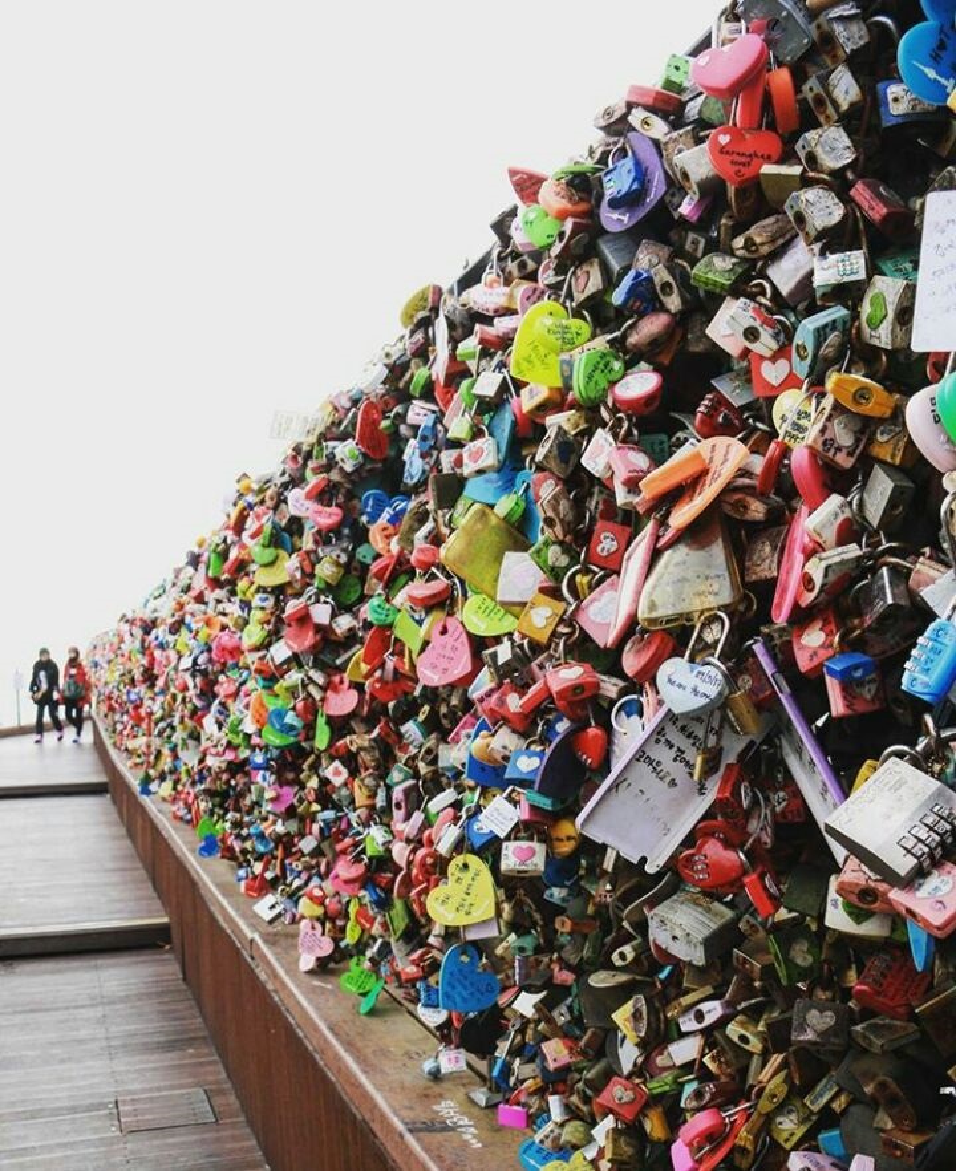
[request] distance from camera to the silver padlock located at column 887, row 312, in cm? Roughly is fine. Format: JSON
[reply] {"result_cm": 110}
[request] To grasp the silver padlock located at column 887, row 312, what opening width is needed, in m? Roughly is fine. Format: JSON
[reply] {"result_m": 0.04}
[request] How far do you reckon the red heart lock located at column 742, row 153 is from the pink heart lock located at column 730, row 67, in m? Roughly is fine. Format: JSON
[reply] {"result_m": 0.06}
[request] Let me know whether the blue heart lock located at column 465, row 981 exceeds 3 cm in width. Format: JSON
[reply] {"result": true}
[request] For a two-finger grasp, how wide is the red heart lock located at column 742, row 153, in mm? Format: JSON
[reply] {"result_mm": 48}
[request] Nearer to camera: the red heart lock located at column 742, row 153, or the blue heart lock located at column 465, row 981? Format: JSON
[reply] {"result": "red heart lock"}
